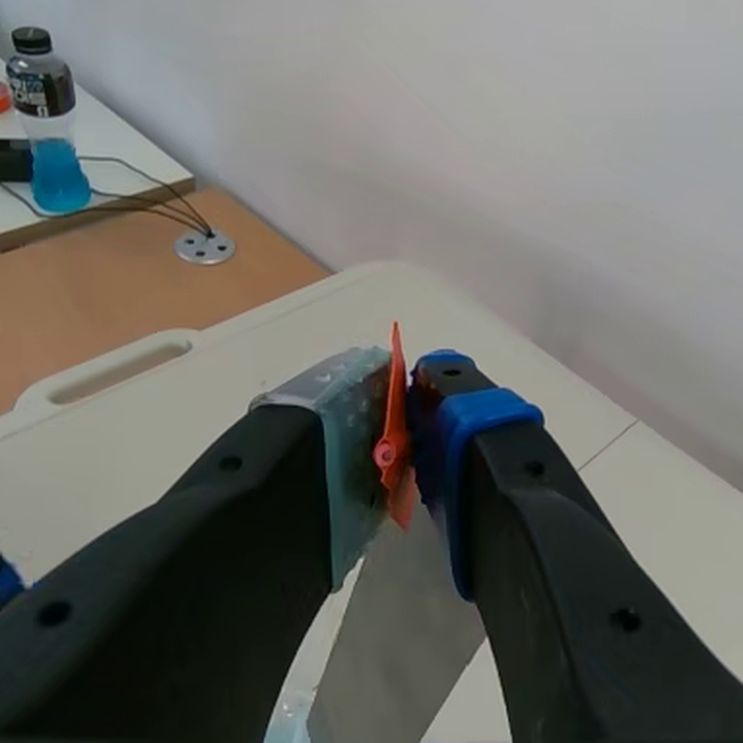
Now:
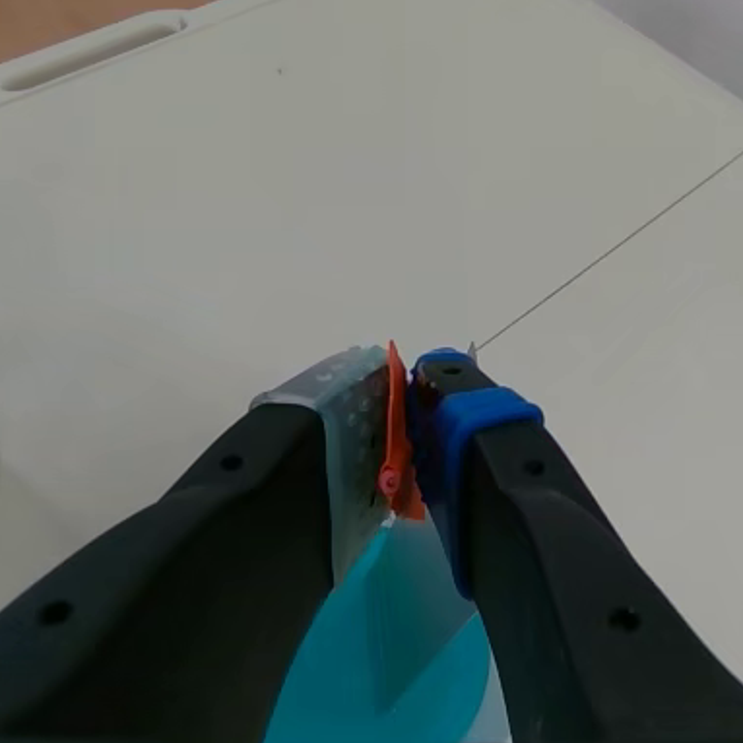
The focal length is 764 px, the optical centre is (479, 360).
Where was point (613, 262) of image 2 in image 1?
hidden
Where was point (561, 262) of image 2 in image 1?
hidden
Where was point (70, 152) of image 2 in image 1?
[105, 455]
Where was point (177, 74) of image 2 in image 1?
[186, 387]
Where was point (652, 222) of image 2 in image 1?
hidden
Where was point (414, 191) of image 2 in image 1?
hidden
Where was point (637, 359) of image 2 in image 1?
hidden
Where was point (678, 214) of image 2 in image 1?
hidden
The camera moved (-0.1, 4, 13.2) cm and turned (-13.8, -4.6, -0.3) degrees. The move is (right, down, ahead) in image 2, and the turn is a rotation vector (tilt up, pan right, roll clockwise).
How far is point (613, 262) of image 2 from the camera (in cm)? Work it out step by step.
In image 1: hidden, so can't triangulate
Estimated depth ~ 36.3 cm
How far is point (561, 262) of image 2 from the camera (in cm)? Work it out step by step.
In image 1: hidden, so can't triangulate
Estimated depth ~ 35.9 cm
